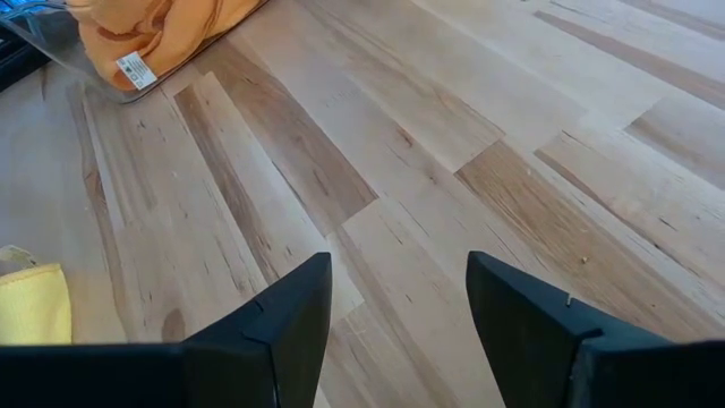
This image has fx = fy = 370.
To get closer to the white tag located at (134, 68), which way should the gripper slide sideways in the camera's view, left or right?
left
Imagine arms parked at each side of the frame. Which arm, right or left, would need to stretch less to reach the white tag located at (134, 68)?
left
